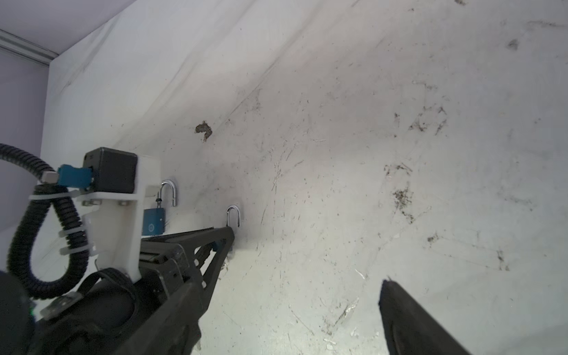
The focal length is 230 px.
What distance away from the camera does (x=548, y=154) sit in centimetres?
16.0

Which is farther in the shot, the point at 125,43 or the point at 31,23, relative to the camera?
the point at 31,23

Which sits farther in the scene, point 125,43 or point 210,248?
point 125,43

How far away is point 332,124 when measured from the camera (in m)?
0.233

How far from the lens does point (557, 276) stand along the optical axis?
15.6 cm

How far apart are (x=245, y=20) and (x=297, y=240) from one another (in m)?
0.270

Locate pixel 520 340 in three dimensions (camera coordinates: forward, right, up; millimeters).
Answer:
(163, 163, -104)

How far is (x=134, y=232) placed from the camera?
174 mm

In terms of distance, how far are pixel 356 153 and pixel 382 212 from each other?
0.056m

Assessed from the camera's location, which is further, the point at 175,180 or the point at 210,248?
the point at 175,180

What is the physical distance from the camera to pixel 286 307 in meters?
0.242

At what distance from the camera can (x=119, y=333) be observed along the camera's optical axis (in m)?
0.157

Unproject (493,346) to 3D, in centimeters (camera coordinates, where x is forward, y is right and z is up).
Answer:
(16.9, 14.9, -11.2)

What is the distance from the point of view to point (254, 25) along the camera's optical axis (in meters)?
0.288

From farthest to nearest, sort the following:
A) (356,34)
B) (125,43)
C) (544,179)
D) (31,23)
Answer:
(31,23) > (125,43) > (356,34) > (544,179)

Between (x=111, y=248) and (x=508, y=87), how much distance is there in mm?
322

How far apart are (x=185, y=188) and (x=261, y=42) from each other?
0.207 meters

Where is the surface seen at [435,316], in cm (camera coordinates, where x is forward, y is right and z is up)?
(18.6, 11.8, -10.1)

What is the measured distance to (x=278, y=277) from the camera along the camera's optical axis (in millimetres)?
249

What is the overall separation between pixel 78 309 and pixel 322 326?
7.44 inches

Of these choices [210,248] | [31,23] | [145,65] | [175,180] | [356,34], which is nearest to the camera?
[356,34]

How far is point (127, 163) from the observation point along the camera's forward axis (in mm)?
174
